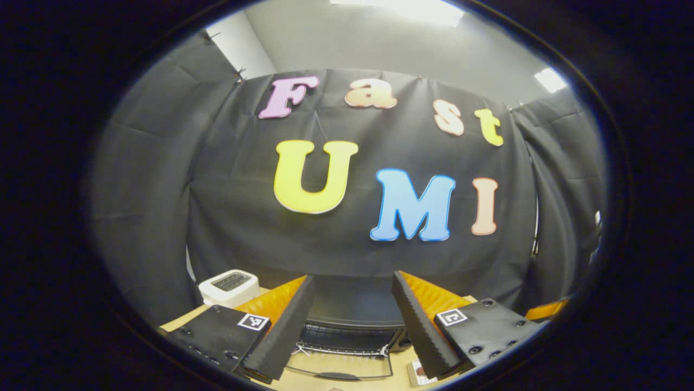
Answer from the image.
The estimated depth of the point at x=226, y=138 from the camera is 70 cm.
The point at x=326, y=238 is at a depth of 66 cm.
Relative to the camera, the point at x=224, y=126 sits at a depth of 70 cm.
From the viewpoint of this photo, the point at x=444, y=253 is 65 cm away.
